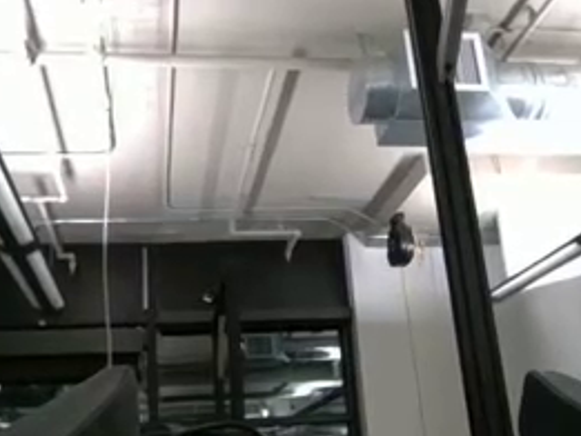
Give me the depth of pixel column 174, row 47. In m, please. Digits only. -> 3.29
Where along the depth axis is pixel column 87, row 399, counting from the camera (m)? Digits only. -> 0.09
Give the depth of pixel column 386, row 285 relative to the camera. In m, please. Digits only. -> 5.07
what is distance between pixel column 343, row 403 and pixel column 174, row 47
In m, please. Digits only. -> 2.73
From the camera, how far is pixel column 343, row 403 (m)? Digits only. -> 4.89
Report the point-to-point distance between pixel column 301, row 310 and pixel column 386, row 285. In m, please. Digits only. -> 0.62
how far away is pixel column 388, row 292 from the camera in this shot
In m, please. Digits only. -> 5.04
